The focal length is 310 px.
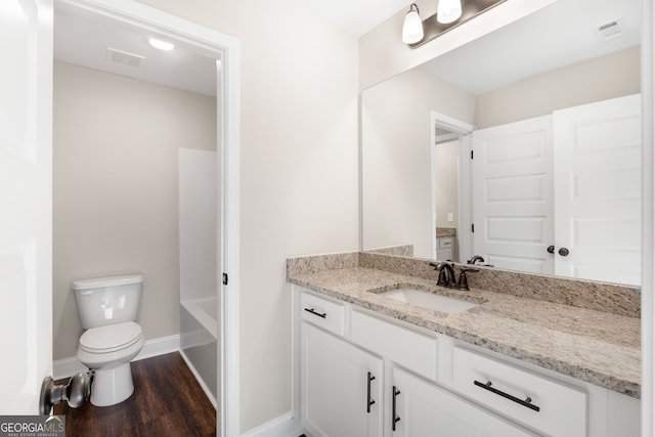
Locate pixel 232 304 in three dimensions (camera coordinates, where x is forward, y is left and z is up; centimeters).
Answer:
(154, 47, -43)

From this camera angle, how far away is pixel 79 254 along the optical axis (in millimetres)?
2371

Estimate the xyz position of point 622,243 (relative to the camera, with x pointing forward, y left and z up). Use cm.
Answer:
(111, -106, -9)

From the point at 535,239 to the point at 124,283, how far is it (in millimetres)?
2703

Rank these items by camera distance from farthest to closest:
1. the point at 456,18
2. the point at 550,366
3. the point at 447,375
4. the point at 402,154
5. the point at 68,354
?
the point at 68,354, the point at 402,154, the point at 456,18, the point at 447,375, the point at 550,366

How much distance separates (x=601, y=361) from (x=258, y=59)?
1.79m

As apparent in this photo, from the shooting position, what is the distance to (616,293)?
111 cm

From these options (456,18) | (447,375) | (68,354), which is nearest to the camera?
(447,375)

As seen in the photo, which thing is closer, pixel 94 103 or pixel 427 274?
pixel 427 274

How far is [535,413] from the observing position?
82 centimetres

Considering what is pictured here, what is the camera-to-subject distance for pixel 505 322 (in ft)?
3.37

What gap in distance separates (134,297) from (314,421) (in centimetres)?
174

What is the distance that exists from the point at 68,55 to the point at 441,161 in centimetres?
265

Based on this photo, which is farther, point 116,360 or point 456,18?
point 116,360

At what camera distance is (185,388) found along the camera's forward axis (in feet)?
7.25

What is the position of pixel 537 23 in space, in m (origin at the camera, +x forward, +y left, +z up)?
(1.31, -0.89, 0.82)

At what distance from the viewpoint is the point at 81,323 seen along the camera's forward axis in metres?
2.36

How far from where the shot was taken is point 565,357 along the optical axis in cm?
77

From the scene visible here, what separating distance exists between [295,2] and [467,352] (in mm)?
1912

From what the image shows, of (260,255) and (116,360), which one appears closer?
(260,255)

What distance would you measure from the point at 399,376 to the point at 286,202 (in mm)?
1024

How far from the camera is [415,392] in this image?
1.12 meters

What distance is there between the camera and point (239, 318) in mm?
1574
